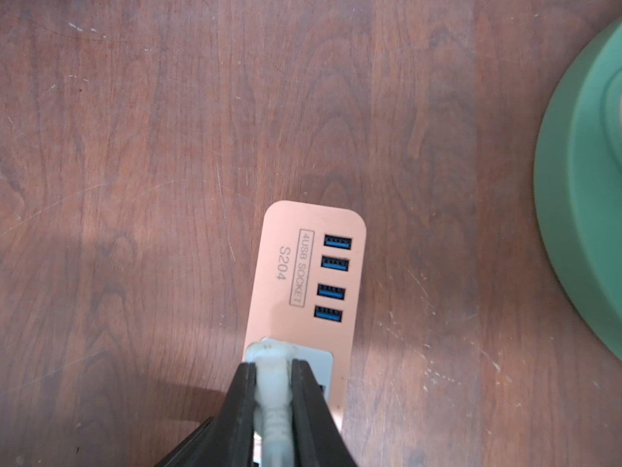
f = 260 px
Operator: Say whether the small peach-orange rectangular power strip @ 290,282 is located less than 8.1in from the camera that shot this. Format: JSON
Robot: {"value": true}
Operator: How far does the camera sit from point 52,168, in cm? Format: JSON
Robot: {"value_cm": 16.1}
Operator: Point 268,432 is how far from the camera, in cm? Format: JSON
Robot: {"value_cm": 6.9}
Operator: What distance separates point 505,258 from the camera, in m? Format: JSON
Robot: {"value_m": 0.159}
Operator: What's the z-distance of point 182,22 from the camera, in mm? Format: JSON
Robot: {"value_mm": 175}
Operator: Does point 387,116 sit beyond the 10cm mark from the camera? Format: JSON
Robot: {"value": true}
